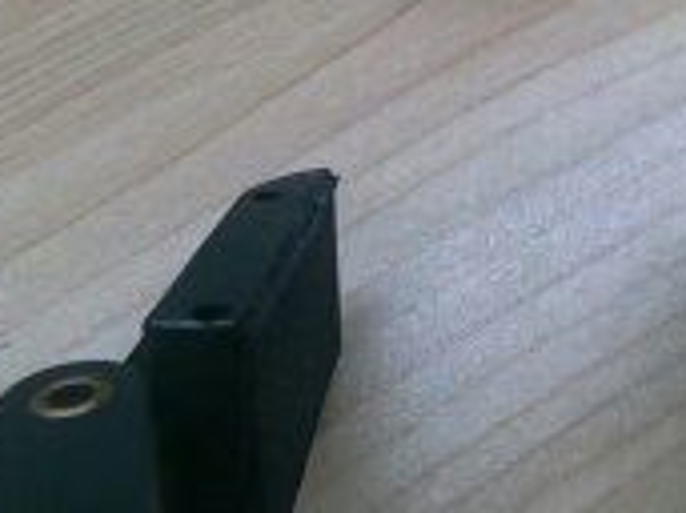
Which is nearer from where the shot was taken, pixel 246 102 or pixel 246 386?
pixel 246 386

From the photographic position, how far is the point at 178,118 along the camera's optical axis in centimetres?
12.8

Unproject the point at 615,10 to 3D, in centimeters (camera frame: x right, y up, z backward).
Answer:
(4.2, 3.8, -12.8)

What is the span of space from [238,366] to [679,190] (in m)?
0.071

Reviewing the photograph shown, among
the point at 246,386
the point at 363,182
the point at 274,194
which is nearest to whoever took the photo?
the point at 246,386

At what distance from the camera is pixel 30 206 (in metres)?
0.124

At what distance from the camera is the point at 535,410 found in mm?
103

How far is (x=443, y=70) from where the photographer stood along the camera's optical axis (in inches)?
4.98

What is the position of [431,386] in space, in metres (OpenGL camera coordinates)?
(0.011, -0.016, -0.106)

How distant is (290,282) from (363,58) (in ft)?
0.201

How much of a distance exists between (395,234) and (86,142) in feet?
0.153

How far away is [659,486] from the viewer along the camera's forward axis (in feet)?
0.318

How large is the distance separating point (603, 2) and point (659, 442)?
0.224 feet

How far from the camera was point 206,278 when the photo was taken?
0.075m

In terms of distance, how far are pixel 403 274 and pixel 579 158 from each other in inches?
1.17

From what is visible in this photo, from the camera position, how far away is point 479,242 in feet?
0.372

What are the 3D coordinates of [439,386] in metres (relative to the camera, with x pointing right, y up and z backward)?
(0.012, -0.016, -0.106)

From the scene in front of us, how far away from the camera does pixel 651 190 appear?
0.113m

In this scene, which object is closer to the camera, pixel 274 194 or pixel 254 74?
pixel 274 194

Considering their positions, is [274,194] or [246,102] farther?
[246,102]

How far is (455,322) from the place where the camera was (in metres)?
0.109

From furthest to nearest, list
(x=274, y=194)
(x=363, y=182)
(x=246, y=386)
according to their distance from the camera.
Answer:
(x=363, y=182) > (x=274, y=194) > (x=246, y=386)

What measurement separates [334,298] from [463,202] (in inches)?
0.96
